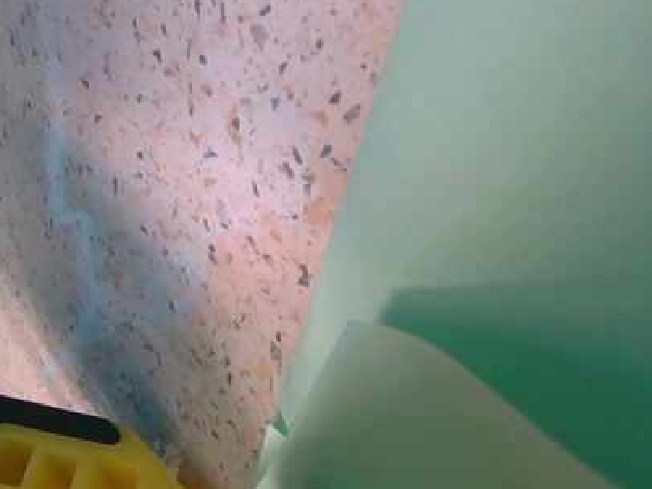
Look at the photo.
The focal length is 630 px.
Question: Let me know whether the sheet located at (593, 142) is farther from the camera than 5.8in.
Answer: No.

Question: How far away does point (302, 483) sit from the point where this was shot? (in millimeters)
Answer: 96mm.

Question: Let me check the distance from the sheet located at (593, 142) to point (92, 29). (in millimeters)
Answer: 100mm.

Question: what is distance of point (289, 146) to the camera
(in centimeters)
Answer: 9.1cm.

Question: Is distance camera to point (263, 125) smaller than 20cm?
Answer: Yes.

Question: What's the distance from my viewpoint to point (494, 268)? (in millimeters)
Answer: 70mm.

